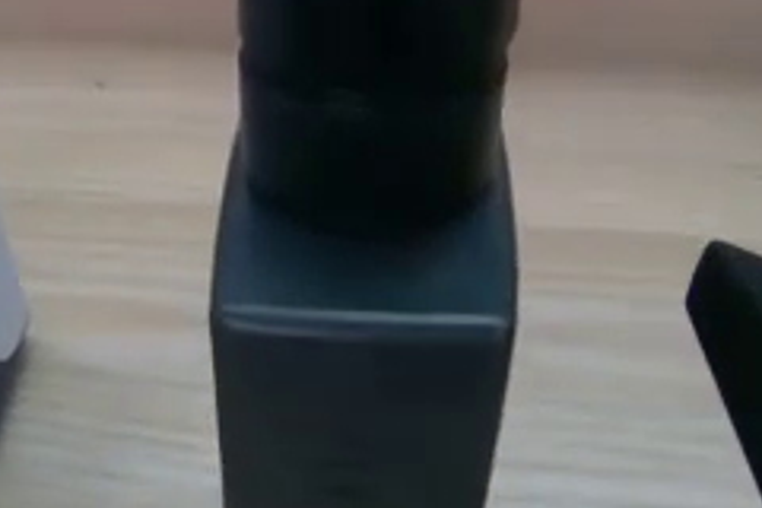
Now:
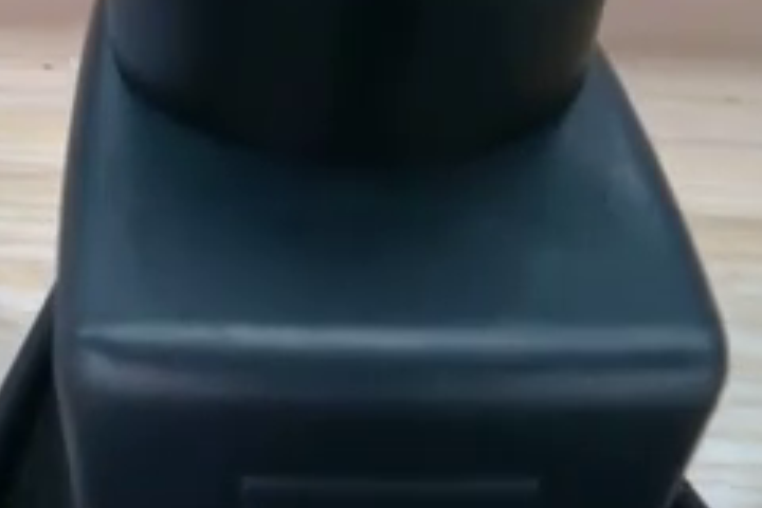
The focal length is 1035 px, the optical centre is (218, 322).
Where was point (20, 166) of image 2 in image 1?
[75, 196]
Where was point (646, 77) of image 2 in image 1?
[740, 98]
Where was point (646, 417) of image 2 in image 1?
on the gripper
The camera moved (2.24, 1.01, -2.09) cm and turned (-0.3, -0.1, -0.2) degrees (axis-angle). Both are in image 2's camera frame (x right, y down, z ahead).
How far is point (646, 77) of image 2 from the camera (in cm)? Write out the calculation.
Match in image 1: (740, 98)
Lens distortion: small
Without the rotation = (740, 98) rotated by (0.3, 0.1, 0.2) degrees = (744, 94)
Shift in x = 744 - 646 = 98 px
Pixels from centre = 744 - 218 = 526 px
Depth = (focal length × move right - pixels from centre × move ahead) / shift = (1035 × 2.24 - 526 × (-2.09)) / 98 = (2318.4 - (-1099.34)) / 98 = 3417.74 / 98 = 34.9 cm
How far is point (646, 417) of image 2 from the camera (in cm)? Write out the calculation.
Match in image 1: it moves with the camera, so can't triangulate
Depth ≈ 5.9 cm
